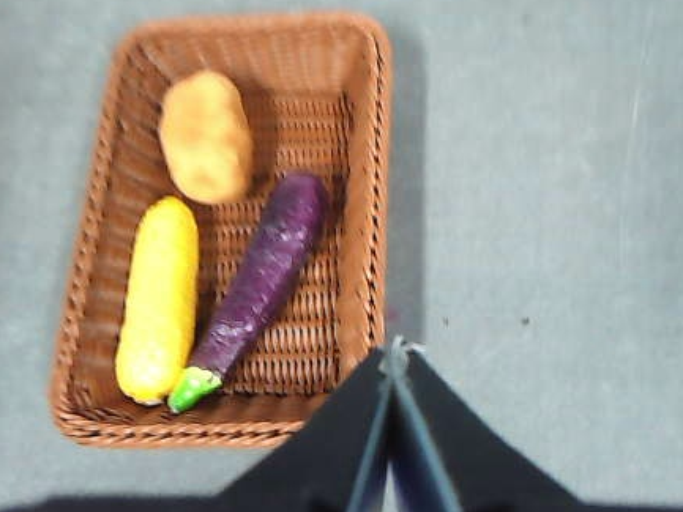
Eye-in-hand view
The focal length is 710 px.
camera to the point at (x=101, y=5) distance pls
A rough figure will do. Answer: 0.60 m
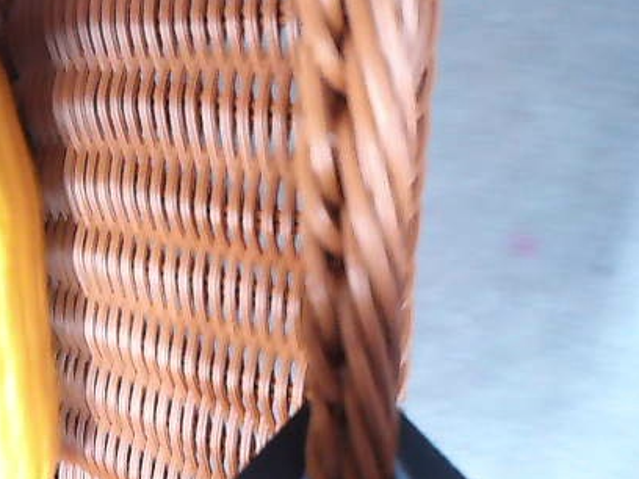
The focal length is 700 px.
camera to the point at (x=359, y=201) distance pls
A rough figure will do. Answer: 0.09 m
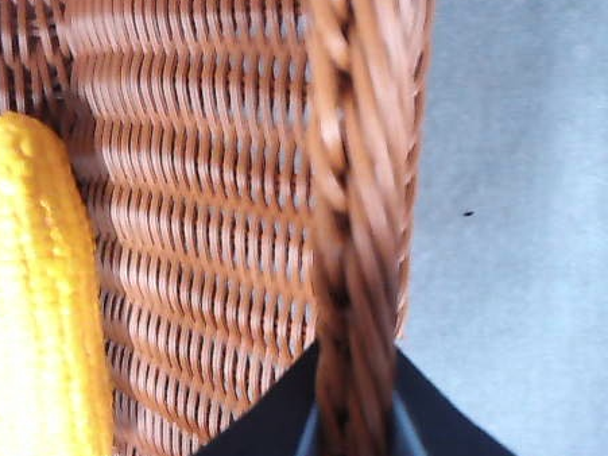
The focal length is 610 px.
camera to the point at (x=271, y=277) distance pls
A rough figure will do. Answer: 0.19 m
